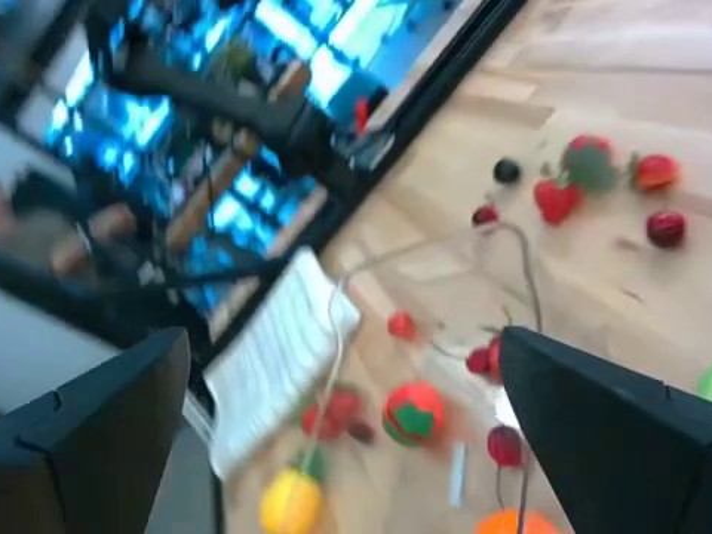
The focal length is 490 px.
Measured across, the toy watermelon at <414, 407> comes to 44 mm.
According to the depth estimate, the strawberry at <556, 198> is 369 mm from the camera.
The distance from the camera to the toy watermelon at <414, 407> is 349 mm.
